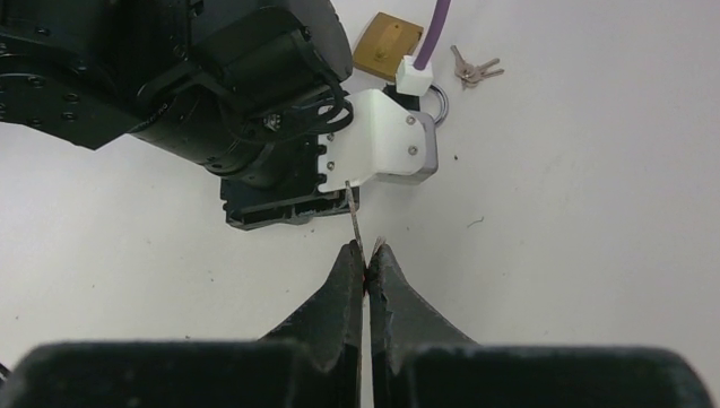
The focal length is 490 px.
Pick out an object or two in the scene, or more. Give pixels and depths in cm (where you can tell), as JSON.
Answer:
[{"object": "brass padlock-like block", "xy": [388, 44], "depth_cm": 48.1}, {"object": "thin key", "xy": [354, 222]}]

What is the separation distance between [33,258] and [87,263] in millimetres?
52

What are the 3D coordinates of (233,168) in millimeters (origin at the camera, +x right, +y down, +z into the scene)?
(-74, -21, 289)

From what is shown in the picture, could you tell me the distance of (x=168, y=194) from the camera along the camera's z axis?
0.454 meters

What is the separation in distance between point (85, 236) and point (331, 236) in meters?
0.223

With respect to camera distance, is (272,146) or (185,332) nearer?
(272,146)

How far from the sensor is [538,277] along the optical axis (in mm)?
407

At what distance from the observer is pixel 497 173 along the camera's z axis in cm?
44.2

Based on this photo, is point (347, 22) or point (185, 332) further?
point (347, 22)

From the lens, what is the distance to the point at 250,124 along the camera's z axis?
0.268 m

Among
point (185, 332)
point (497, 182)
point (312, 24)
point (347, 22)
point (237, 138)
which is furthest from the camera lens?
point (347, 22)

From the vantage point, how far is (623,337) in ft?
1.265

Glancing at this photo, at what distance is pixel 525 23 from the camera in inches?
19.72

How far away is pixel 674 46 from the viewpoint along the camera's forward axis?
0.482 m

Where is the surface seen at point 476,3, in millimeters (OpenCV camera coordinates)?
(124, -213, 513)

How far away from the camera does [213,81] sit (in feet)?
0.707

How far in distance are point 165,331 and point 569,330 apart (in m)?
0.330

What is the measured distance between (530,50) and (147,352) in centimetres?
51.9
